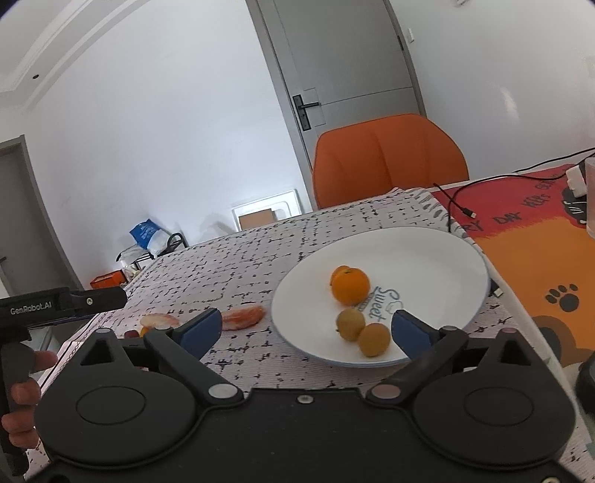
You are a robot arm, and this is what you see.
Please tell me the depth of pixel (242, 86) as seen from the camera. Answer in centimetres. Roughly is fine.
approx. 153 cm

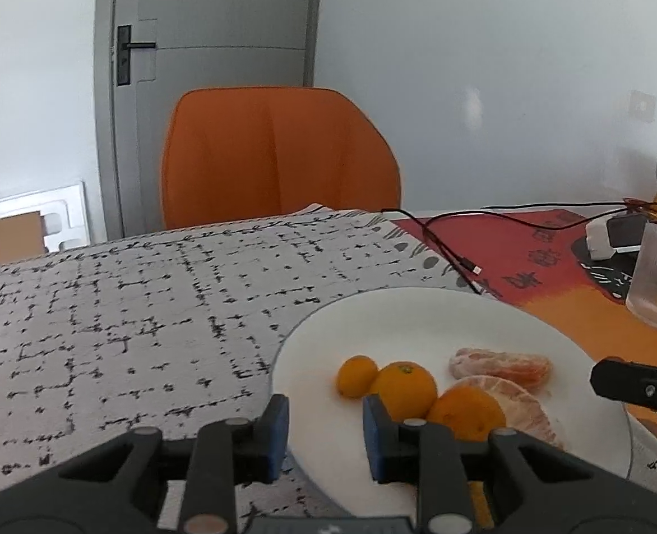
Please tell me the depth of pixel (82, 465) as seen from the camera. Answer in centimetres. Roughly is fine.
approx. 7 cm

